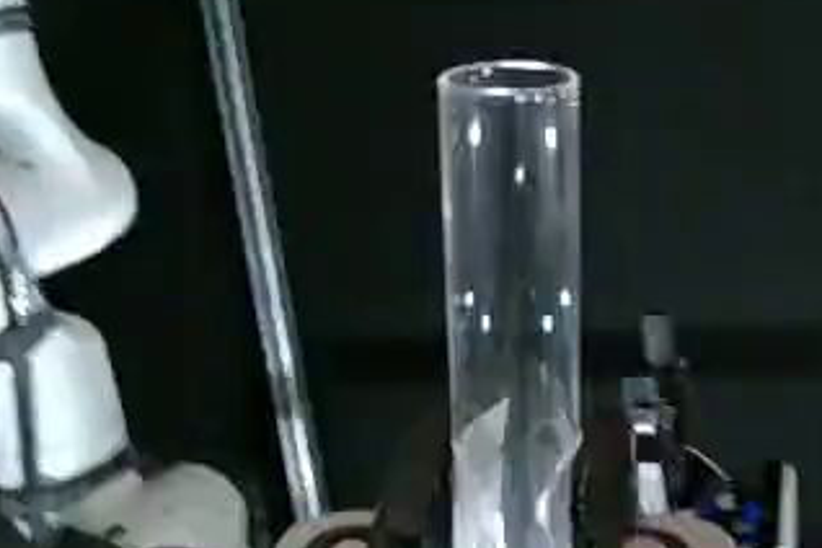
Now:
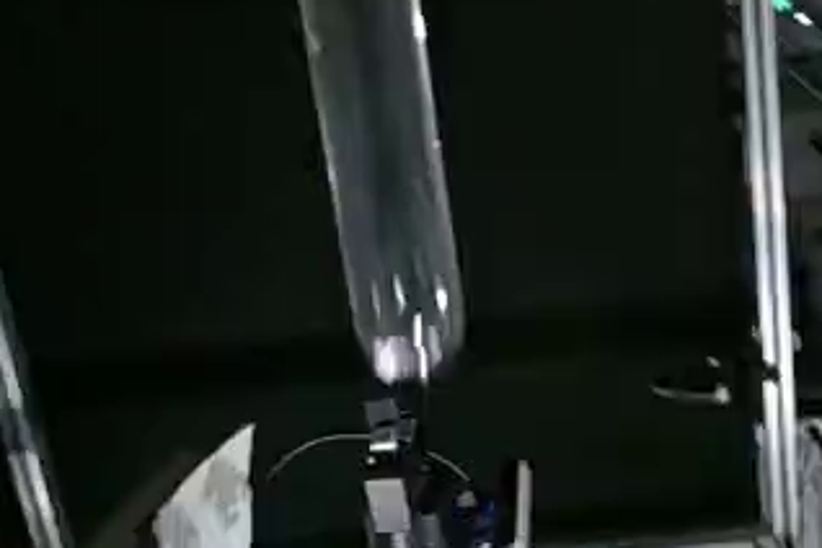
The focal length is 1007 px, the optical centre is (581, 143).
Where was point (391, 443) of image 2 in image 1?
[650, 426]
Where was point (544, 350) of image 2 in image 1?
[802, 367]
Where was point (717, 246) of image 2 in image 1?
out of view
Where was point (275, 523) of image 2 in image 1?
hidden
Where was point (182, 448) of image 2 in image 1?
[433, 432]
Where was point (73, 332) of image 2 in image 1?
[341, 308]
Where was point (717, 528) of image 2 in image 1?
out of view
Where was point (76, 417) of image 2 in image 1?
[339, 391]
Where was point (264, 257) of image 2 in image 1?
hidden
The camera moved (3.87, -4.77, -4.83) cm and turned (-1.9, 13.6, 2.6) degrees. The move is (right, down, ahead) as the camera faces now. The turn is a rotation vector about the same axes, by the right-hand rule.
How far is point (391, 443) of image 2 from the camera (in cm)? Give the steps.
Same point in image 1: (650, 426)
Lens distortion: small
With the camera's turn undone = (650, 426) rotated by (1.9, -13.6, -2.6) degrees = (422, 395)
Disparity in y = 395 - 443 = -48 px
Pixels from centre = 395 - 143 = 252 px
Depth = (focal length · move down - pixels from centre · move ahead) / disparity = (1007 · (-4.77) - 252 · (-4.83)) / (-48) = (-4803.39 - (-1217.16)) / (-48) = -3586.23 / (-48) = 74.7 cm
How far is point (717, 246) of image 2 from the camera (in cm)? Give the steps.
Same point in image 1: out of view, so can't triangulate
Depth by eye ≈ 147.4 cm
